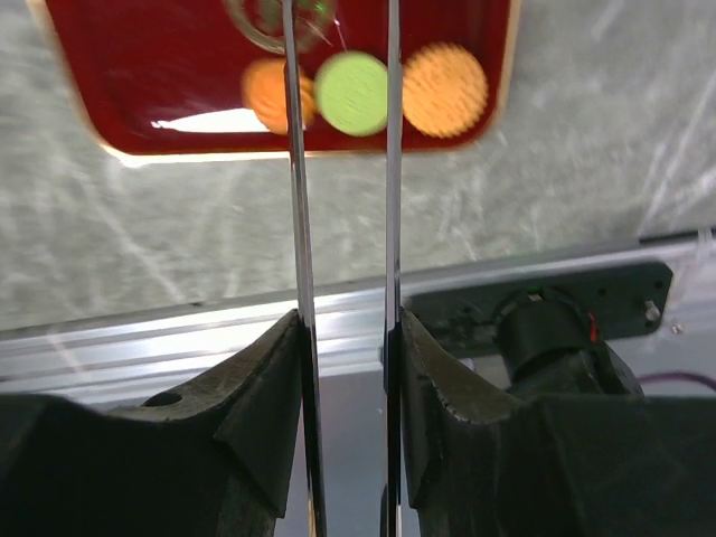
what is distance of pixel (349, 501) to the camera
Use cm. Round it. About 52 centimeters
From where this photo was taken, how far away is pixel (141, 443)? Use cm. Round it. About 5 centimeters
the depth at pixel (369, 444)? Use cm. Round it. About 45 centimeters
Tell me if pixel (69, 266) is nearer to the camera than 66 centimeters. Yes
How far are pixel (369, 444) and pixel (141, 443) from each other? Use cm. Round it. About 44 centimeters
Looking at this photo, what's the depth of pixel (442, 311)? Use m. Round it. About 0.35 meters
